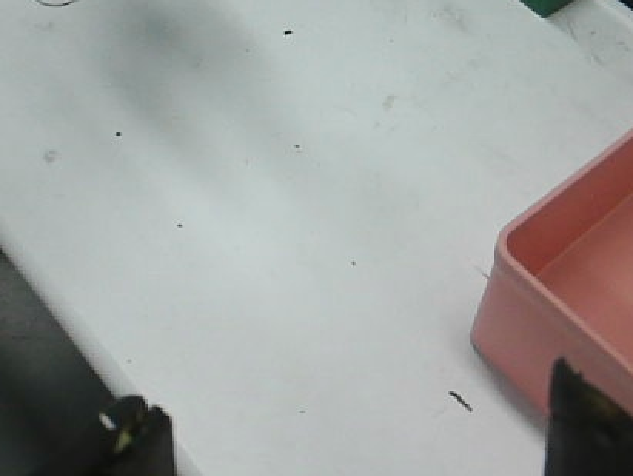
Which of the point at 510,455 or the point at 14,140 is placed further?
the point at 14,140

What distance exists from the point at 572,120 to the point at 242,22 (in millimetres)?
246

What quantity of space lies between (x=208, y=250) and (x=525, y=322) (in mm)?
190

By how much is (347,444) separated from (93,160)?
0.770 feet

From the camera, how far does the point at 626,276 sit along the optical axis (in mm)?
458

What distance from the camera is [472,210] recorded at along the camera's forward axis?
48.1cm

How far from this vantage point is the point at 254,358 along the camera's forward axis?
0.418 metres

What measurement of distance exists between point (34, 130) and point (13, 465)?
81.5 cm

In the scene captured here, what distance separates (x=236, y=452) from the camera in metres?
0.390

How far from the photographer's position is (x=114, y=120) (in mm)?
497

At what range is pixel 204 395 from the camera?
1.327 feet

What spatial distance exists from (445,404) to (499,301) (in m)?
0.074

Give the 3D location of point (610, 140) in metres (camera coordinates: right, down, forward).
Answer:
(0.203, -0.067, 0.519)

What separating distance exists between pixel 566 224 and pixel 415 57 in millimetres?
192

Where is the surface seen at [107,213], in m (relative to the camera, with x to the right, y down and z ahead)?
(-0.125, -0.015, 0.459)

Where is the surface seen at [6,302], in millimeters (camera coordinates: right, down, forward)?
(-510, 107, 1277)

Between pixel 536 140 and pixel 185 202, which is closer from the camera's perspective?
pixel 185 202

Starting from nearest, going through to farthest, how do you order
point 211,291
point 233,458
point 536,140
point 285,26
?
point 233,458 < point 211,291 < point 536,140 < point 285,26

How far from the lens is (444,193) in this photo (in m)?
0.488

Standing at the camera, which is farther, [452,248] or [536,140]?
[536,140]

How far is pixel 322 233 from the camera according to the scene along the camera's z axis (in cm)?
46.4

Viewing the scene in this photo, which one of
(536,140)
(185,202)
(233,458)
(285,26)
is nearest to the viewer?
(233,458)

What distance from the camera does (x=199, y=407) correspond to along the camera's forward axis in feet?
1.315
